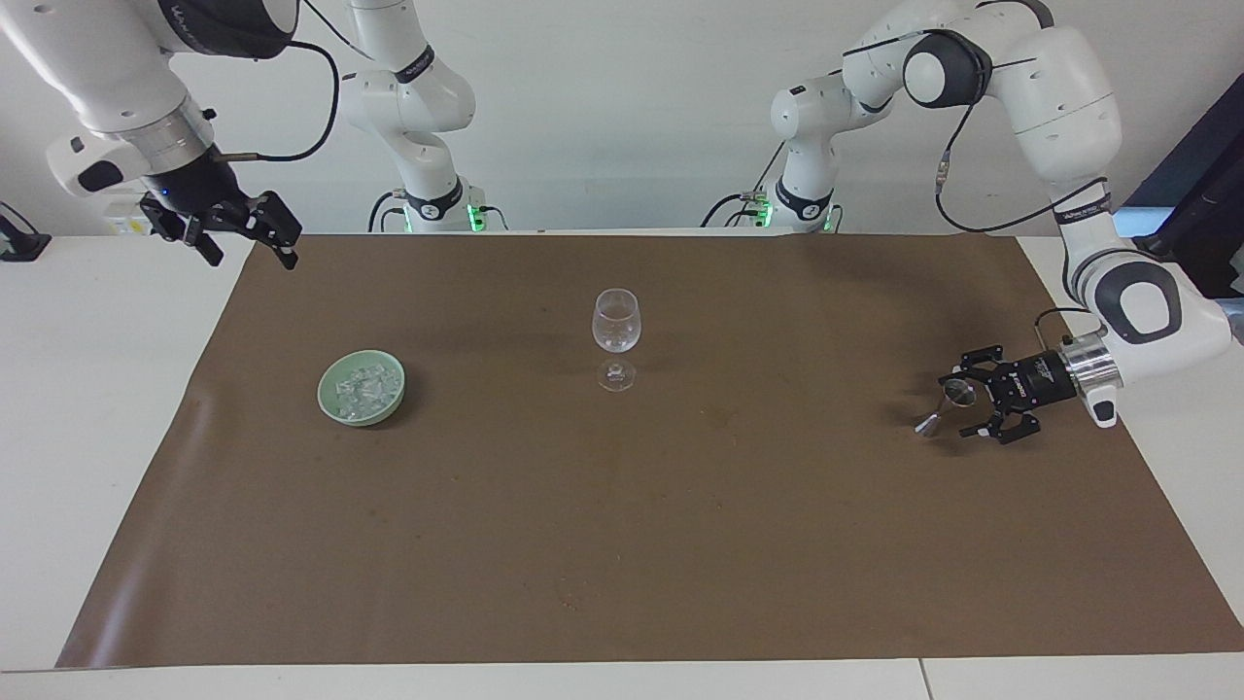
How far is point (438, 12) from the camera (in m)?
1.466
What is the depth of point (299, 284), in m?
1.151
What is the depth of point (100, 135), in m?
0.514
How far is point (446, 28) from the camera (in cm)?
149.6
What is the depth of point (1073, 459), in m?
0.971
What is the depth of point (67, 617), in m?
0.807
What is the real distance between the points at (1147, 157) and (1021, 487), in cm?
166.1
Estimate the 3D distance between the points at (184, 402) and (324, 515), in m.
0.344
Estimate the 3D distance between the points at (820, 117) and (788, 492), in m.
0.687
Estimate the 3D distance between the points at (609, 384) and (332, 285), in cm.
57.9
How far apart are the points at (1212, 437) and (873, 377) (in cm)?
56.4
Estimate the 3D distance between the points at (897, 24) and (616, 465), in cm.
79.9
